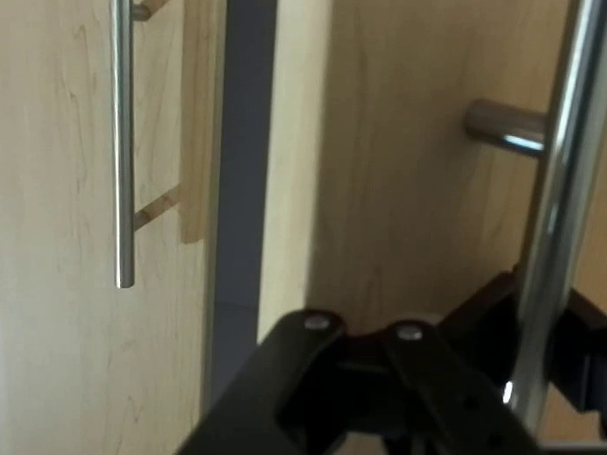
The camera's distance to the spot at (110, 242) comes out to 18.3 in.
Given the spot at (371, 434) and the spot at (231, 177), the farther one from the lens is the spot at (231, 177).
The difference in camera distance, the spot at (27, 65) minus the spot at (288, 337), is 12.1 in.
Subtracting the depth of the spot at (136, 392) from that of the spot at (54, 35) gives -3.3 in.
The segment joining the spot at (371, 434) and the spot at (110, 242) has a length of 14.7 in.
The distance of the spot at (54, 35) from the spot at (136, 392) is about 10.1 in.
